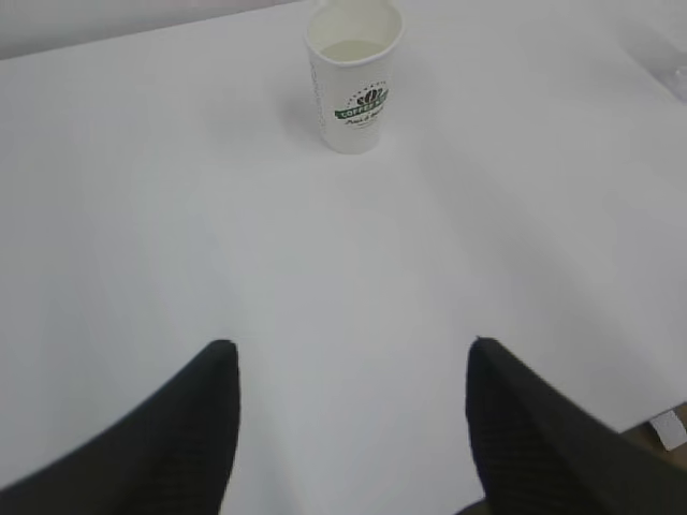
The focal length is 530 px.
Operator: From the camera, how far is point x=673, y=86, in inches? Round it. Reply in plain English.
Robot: Point x=673, y=86 sits 20 inches from the camera.
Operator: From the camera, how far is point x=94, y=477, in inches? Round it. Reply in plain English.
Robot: Point x=94, y=477 sits 3 inches from the camera.
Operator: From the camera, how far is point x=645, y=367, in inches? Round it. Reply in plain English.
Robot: Point x=645, y=367 sits 14 inches from the camera.
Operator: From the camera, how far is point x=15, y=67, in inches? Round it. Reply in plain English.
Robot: Point x=15, y=67 sits 22 inches from the camera.
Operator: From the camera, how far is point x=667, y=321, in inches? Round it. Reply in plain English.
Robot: Point x=667, y=321 sits 15 inches from the camera.
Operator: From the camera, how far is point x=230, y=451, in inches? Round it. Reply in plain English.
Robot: Point x=230, y=451 sits 4 inches from the camera.
